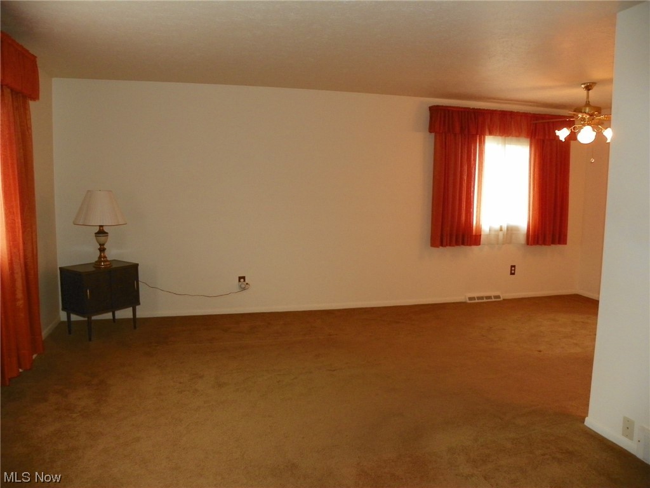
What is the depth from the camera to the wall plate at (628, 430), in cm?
264.3
